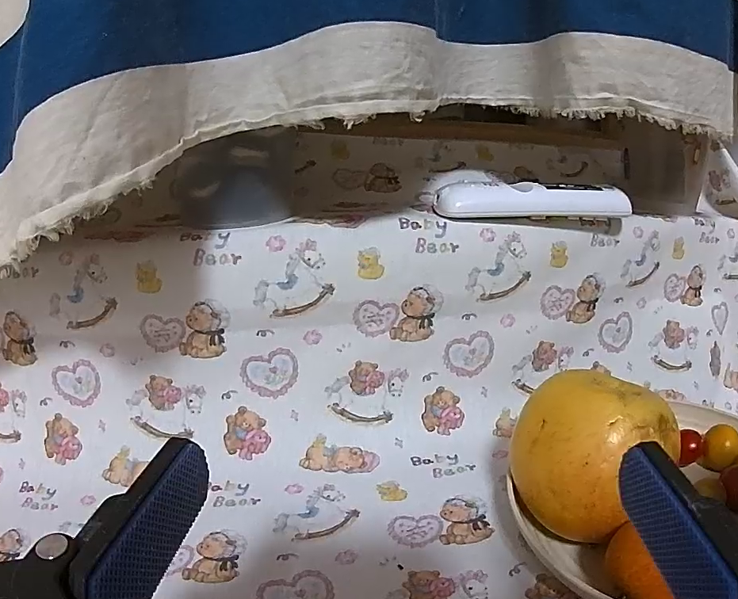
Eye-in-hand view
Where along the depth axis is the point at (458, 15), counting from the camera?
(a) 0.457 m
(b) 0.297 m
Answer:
(b) 0.297 m
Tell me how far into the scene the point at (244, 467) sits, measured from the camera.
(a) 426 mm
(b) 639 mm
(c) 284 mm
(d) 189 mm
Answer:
(c) 284 mm
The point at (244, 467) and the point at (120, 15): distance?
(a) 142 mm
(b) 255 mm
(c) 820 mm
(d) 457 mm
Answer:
(b) 255 mm
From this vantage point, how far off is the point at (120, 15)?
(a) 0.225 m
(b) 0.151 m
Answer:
(b) 0.151 m
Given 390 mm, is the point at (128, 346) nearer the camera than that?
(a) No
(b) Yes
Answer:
(b) Yes
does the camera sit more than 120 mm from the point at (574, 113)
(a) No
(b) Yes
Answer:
(b) Yes
